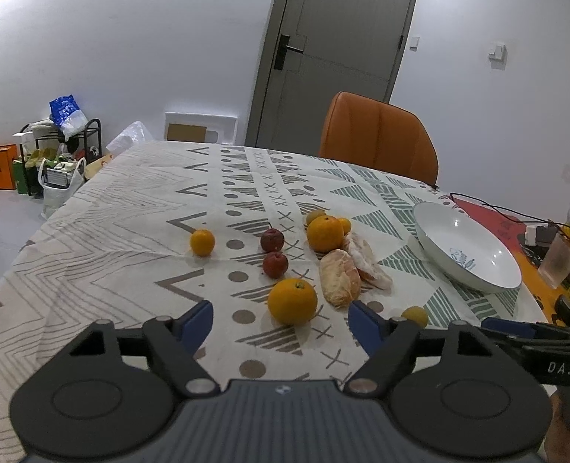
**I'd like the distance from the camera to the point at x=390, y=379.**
The depth is 6.1 centimetres.

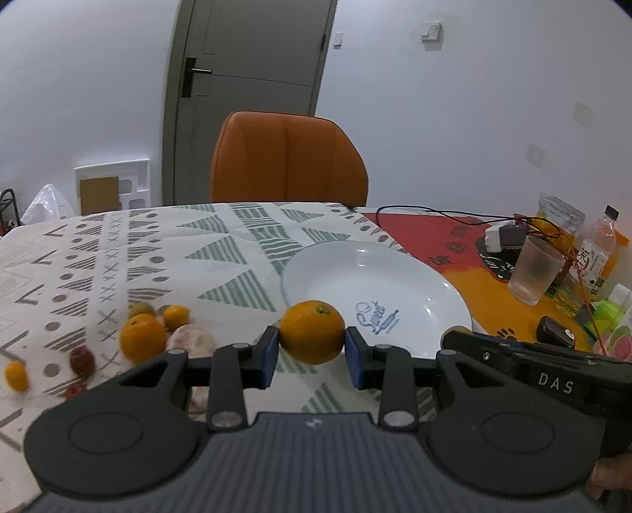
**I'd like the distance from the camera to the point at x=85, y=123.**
The depth is 108.5 centimetres.

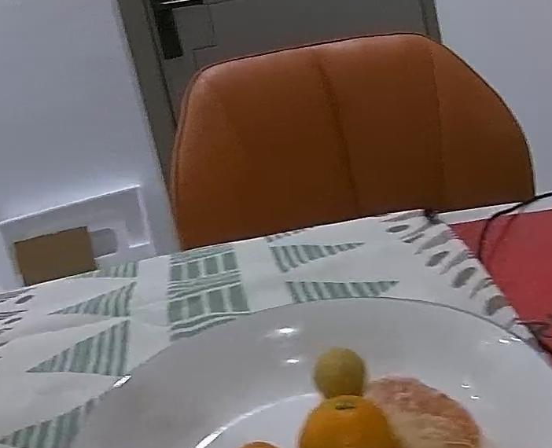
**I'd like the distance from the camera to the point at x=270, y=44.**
The depth is 165.8 centimetres.

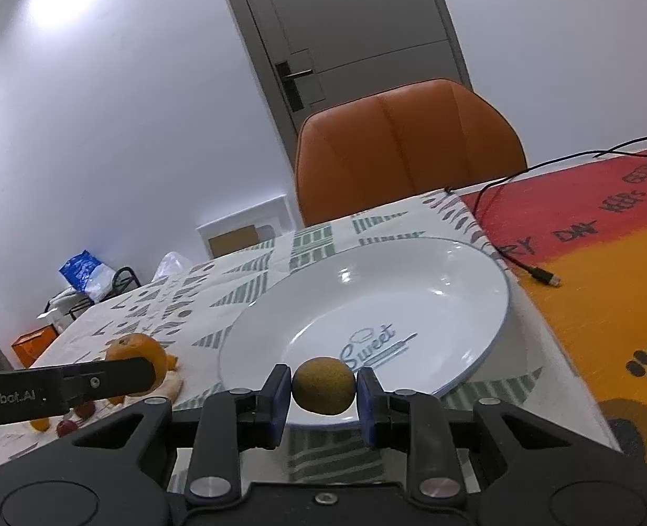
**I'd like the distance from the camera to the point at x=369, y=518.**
The depth is 4.9 centimetres.

